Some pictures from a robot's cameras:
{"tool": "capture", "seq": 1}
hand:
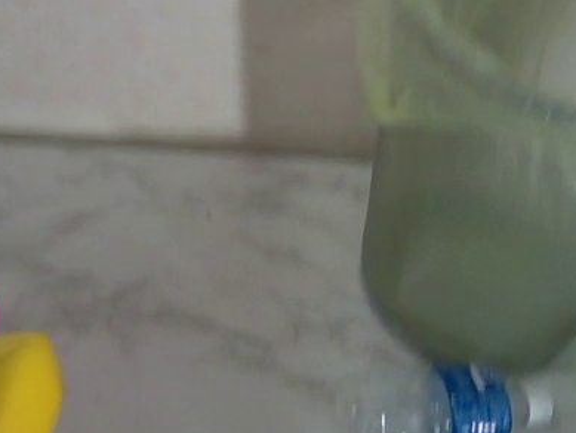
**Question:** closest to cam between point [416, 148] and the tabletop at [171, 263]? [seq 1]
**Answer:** point [416, 148]

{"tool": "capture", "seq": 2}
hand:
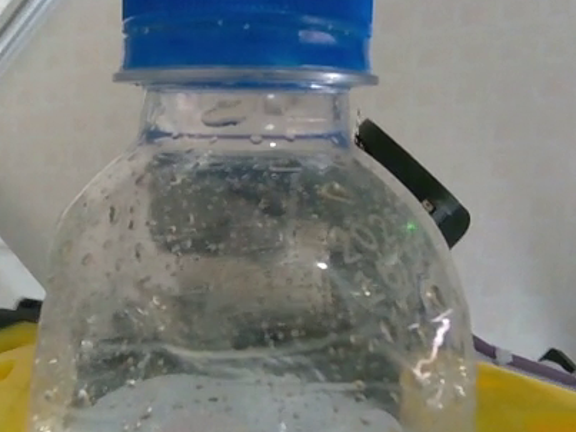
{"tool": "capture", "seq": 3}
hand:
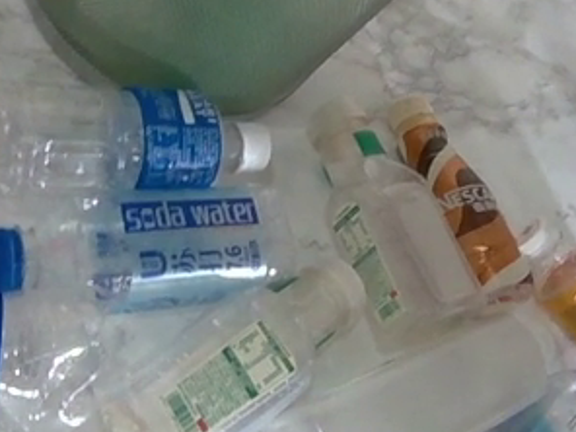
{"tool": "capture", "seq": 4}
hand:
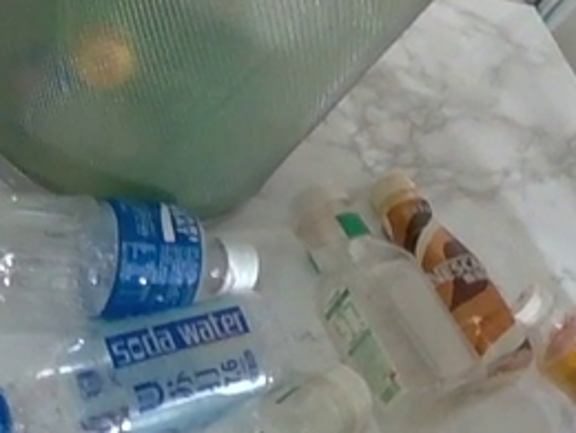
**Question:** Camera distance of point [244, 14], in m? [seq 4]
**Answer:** 0.385 m

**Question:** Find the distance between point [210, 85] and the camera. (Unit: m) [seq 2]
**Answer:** 0.077 m

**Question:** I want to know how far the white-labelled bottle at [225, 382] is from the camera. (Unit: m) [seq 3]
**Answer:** 0.362 m

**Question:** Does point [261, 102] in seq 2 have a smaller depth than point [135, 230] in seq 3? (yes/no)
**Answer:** yes

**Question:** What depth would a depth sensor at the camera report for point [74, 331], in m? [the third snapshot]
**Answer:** 0.348 m

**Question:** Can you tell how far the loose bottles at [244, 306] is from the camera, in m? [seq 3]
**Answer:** 0.394 m

